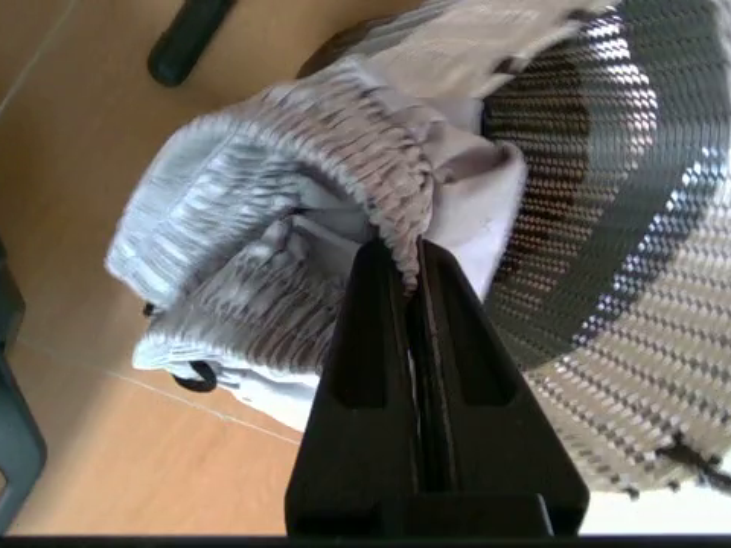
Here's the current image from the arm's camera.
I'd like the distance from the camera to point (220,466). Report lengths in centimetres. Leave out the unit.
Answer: 70.0
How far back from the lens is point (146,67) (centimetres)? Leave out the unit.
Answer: 48.8
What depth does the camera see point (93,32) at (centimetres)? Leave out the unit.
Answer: 45.7
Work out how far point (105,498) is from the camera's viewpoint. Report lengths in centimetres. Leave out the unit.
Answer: 64.1
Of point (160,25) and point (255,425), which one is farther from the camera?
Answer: point (255,425)
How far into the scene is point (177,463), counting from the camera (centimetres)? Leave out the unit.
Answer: 66.9
